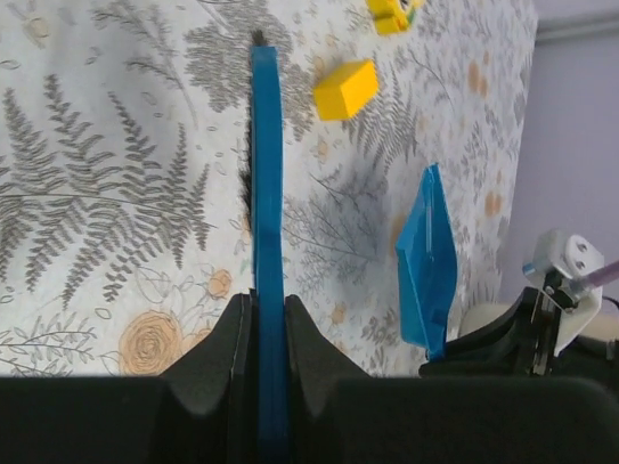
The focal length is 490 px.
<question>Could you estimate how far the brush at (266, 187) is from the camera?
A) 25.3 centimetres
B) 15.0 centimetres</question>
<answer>B) 15.0 centimetres</answer>
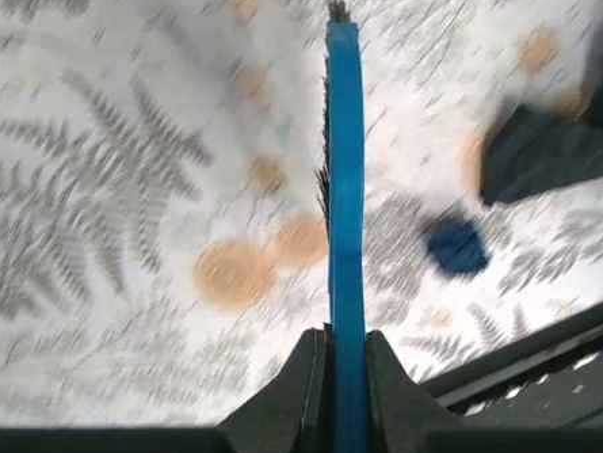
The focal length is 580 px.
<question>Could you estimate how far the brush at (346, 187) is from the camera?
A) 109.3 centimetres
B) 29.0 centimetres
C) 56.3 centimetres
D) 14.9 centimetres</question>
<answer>D) 14.9 centimetres</answer>
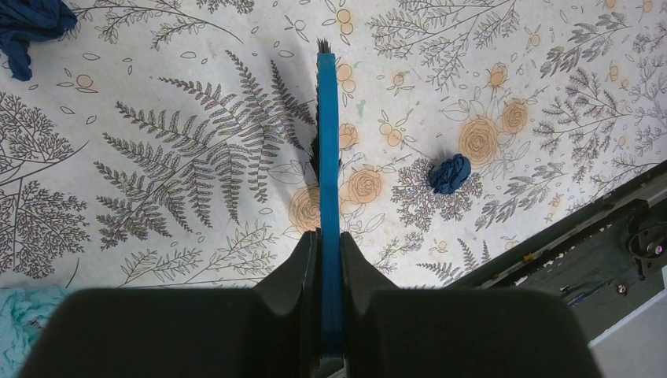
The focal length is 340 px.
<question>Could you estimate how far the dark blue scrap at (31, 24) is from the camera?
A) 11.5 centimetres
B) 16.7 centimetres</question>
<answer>B) 16.7 centimetres</answer>
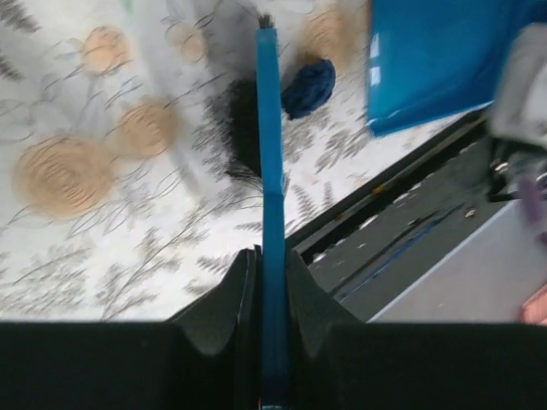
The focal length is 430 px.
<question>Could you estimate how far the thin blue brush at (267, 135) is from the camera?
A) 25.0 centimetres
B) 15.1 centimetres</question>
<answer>B) 15.1 centimetres</answer>
